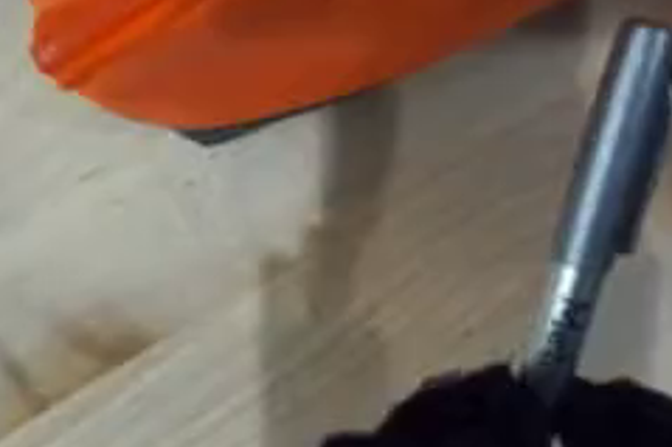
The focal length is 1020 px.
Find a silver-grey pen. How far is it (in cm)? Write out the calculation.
Pixel: (636, 102)
Edges: (565, 202), (640, 226)
Apparent size = √((640 - 565)² + (226 - 202)²) = 79 px
Actual size ≈ 1.5 cm
Distance = focal length × actual size / apparent size = 1020 × 1.5 / 79 = 19.4 cm
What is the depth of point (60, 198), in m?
0.268
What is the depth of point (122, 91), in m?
0.207
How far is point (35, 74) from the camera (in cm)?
25.9
